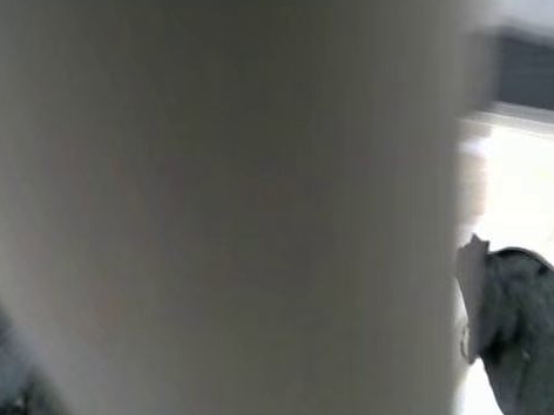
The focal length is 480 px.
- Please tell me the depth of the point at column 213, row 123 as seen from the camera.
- 0.071 metres.
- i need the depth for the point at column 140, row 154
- 0.074 metres.
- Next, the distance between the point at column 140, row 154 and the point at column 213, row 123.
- 0.013 metres.
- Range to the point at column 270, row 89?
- 0.070 metres.
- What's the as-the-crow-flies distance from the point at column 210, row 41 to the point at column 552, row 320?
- 0.067 metres.
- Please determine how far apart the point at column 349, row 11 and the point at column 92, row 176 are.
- 0.050 metres.
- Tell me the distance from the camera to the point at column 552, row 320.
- 0.073 metres.
